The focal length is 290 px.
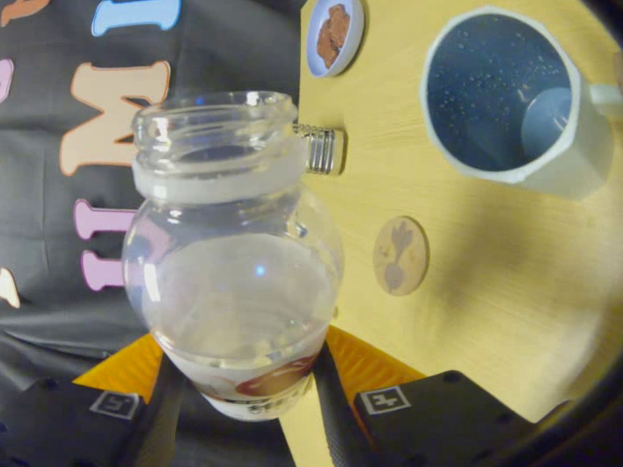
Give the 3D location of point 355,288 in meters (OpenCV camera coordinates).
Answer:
(0.060, 0.083, 0.379)

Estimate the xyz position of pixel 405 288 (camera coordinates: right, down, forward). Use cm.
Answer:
(9.8, 6.5, 28.4)

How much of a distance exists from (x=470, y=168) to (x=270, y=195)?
0.07m

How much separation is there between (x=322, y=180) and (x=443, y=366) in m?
0.37

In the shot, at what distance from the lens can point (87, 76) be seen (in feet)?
1.55

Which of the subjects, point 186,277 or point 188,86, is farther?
point 188,86

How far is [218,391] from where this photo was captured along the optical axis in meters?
0.09

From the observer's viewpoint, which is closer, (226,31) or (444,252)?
(444,252)

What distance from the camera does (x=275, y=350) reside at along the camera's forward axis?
0.256 feet

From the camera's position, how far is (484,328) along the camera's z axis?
0.19m

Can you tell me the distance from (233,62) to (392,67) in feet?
1.76

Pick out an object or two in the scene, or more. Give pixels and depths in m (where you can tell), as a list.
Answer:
- coaster (400, 255): 0.291 m
- bottle (232, 253): 0.068 m
- cup (505, 99)
- tabletop (518, 297)
- small dish (334, 30): 0.331 m
- ridged cap (323, 149): 0.370 m

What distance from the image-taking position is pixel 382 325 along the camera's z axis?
0.32 m

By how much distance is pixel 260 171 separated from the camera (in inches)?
2.53

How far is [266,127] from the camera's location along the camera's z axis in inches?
2.44

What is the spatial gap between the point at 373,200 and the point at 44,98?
2.867 feet

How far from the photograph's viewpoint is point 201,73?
588 millimetres

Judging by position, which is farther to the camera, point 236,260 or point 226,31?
point 226,31
